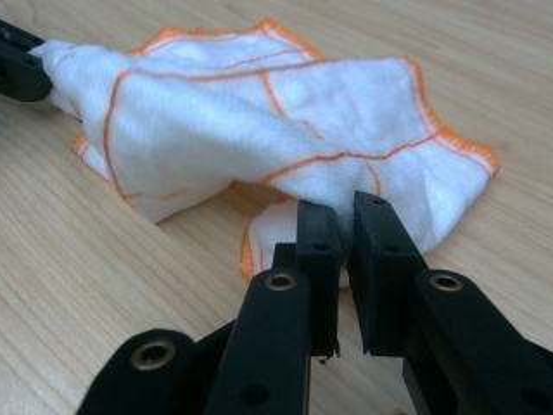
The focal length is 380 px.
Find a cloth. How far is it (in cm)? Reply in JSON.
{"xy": [213, 108], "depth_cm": 10.9}
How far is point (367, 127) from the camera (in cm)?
17.8
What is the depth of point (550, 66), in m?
0.244
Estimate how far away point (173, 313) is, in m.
0.137
